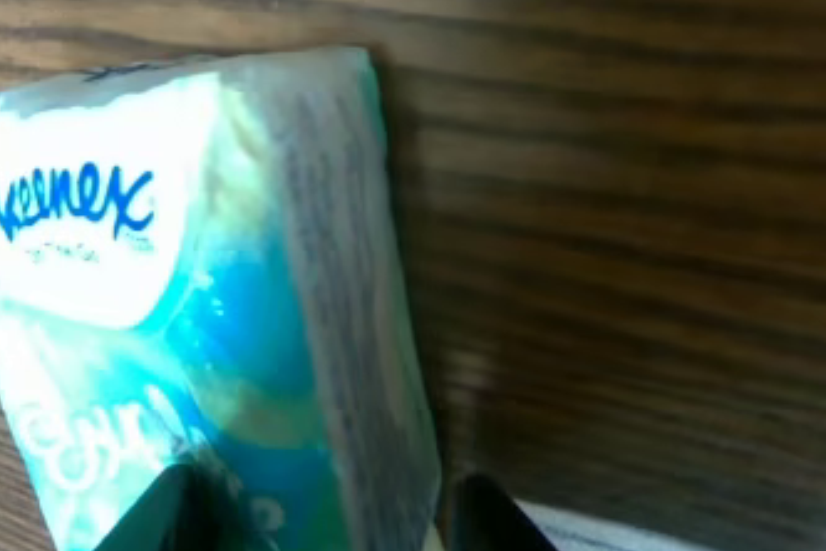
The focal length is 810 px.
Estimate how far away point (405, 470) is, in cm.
9.4
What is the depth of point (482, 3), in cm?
8.7
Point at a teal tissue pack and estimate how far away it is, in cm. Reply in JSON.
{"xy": [162, 197], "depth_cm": 7.6}
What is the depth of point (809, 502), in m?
0.086
